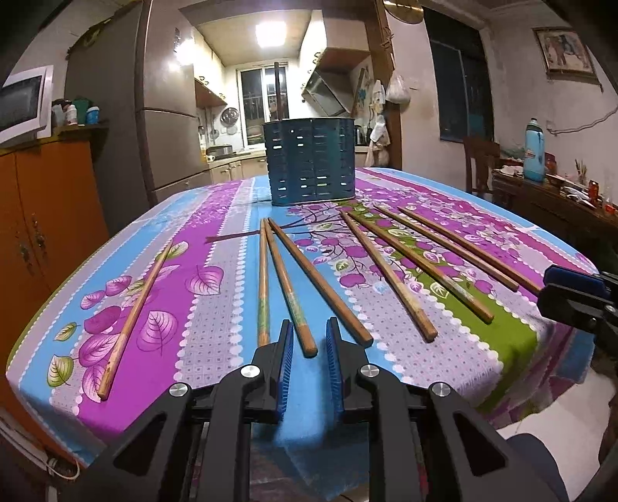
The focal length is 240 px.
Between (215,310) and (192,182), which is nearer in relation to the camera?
(215,310)

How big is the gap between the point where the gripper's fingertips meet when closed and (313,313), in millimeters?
20

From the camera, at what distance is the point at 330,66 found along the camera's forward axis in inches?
67.01

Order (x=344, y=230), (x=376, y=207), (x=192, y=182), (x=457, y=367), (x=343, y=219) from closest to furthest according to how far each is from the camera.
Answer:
(x=457, y=367) → (x=344, y=230) → (x=343, y=219) → (x=376, y=207) → (x=192, y=182)

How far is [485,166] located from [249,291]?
2.20 meters

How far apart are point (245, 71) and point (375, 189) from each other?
12.379 ft

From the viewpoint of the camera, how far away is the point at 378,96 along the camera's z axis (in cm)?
133.3

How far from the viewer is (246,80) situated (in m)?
2.78

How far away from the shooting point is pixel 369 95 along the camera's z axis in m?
1.64

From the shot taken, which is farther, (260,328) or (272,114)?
(272,114)

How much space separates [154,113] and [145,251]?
0.84m

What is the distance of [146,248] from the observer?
281mm

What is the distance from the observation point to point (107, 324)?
0.14 metres

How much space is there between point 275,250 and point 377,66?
1903 millimetres

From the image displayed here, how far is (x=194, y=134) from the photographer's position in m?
1.09

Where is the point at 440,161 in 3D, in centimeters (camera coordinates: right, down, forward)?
(102.3, -78.5, 151.9)

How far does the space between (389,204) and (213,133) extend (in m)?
3.57

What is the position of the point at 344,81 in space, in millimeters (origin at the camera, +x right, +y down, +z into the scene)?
(369, -1866, 1897)

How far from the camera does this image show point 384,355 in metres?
0.12

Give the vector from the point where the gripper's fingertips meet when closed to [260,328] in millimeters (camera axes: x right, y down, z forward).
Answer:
(-28, 4, 6)

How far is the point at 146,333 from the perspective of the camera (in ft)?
0.45

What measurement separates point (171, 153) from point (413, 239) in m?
1.08

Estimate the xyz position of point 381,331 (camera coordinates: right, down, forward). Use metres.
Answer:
(0.043, 0.040, 0.131)

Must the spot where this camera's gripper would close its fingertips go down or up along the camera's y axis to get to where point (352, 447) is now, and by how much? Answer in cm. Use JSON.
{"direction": "down", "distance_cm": 4.4}

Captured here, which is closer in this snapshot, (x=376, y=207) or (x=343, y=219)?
(x=343, y=219)

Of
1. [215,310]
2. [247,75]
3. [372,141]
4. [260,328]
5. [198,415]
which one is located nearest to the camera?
[198,415]

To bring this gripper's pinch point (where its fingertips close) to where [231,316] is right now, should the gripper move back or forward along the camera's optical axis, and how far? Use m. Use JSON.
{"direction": "forward", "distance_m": 0.022}
